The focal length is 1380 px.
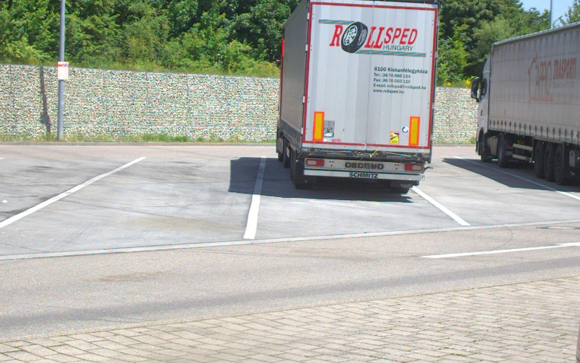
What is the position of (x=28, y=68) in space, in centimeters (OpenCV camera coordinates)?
(-904, -386, 4763)

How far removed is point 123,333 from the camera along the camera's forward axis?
9.00 meters

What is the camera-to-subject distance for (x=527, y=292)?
1187 centimetres

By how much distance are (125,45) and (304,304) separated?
44.0m

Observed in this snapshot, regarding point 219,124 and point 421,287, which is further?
point 219,124

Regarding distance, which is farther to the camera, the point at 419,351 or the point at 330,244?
the point at 330,244

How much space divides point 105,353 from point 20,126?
39.6 meters

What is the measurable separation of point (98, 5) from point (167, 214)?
31.9 m

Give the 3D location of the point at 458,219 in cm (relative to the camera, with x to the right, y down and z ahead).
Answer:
(289, 64, 2370)

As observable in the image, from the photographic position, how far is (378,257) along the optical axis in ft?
54.4

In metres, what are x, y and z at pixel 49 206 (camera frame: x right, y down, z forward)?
(-3.93, 0.40, 22.58)

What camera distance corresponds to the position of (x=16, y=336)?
9688 mm

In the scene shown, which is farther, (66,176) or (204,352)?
(66,176)

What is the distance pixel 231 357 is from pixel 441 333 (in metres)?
1.89

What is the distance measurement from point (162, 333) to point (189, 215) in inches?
519

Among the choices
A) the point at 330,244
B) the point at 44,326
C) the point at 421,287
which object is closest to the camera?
the point at 44,326

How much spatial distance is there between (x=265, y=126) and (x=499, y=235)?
3527cm

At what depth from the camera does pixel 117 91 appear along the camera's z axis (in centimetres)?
5033

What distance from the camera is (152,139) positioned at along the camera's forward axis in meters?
49.6

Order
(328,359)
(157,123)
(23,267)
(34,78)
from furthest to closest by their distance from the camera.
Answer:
(157,123) > (34,78) > (23,267) > (328,359)

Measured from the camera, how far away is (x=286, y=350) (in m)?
8.65

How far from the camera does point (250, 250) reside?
17.5 metres

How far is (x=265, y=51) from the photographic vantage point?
5901 cm
